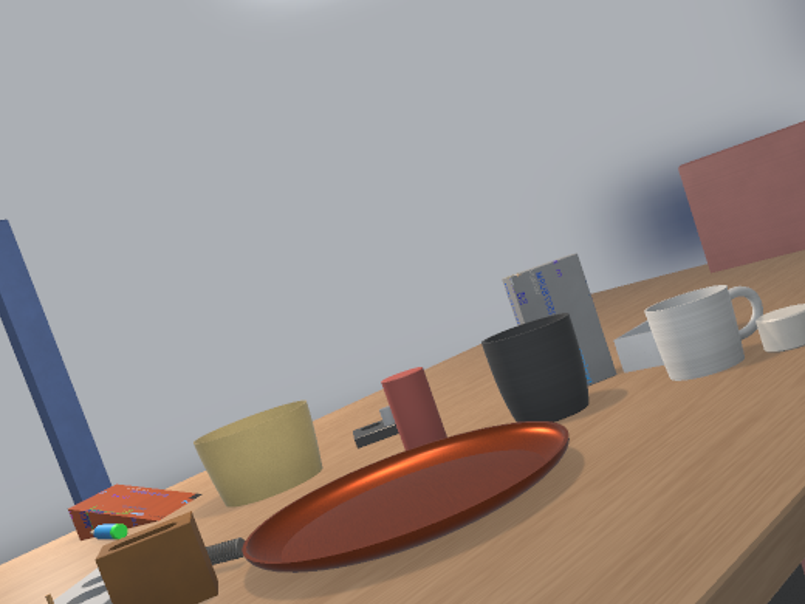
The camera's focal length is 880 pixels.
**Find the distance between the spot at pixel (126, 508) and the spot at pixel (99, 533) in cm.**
6

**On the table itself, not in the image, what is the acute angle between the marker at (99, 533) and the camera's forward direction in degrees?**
41

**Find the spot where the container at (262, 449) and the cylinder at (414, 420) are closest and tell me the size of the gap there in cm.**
13

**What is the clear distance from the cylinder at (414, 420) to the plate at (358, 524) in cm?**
3

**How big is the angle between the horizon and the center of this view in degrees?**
2

